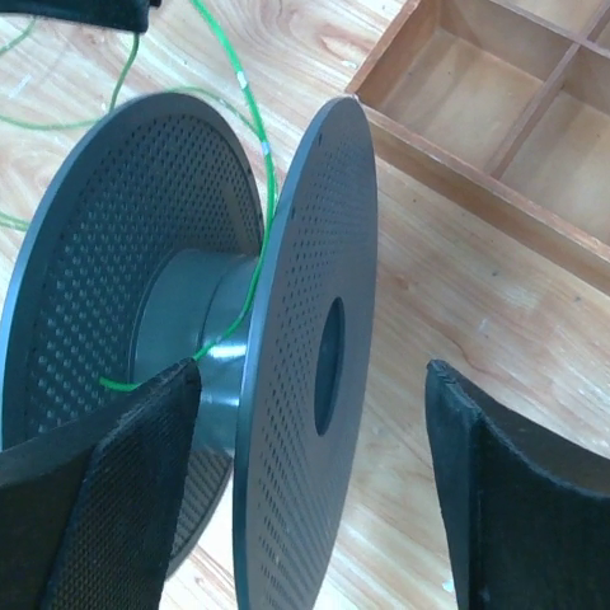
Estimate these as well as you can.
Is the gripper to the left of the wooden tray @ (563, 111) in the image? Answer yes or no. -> Yes
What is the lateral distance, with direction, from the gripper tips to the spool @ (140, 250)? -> Probably 6 centimeters to the left.
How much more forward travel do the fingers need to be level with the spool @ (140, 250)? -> 5 centimeters.
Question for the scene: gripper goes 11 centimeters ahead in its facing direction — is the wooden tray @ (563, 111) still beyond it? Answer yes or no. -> Yes
